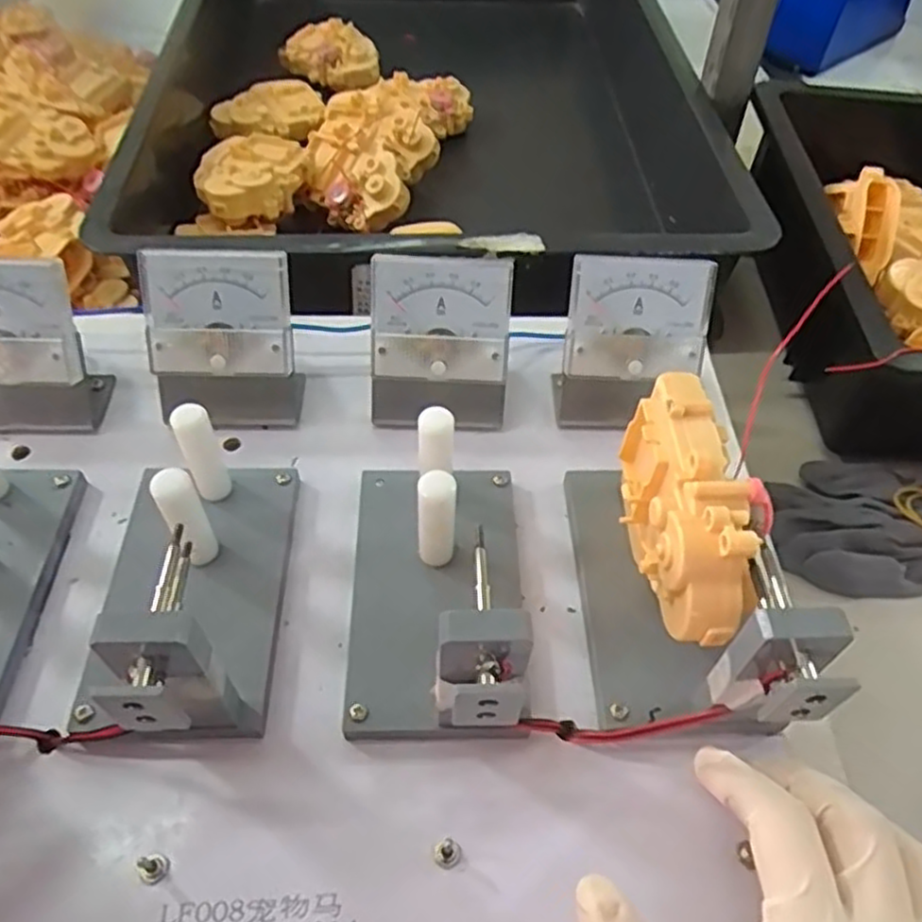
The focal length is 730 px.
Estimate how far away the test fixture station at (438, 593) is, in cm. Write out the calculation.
Edges: (442, 406), (417, 738)
True size ≈ 12.2 cm
Size in pixels = sqrt((442 - 417)^2 + (738 - 406)^2) = 333 px
Distance from the camera = focal length * true size / size in pixels = 730 * 12.2 / 333 = 26.7 cm
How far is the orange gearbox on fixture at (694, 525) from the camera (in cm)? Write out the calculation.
Edges: (640, 400), (741, 623)
True size ≈ 9.1 cm
Size in pixels = sqrt((741 - 640)^2 + (623 - 400)^2) = 245 px
Distance from the camera = focal length * true size / size in pixels = 730 * 9.1 / 245 = 27.1 cm
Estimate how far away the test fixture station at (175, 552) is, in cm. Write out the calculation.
Edges: (203, 407), (155, 737)
True size ≈ 12.0 cm
Size in pixels = sqrt((203 - 155)^2 + (737 - 407)^2) = 333 px
Distance from the camera = focal length * true size / size in pixels = 730 * 12.0 / 333 = 26.3 cm
